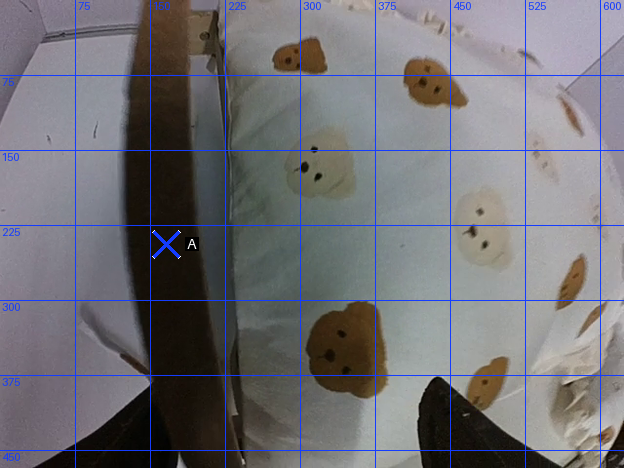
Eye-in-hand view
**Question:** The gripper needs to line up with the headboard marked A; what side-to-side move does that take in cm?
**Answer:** 2.1 cm left

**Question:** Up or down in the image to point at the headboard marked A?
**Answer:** up

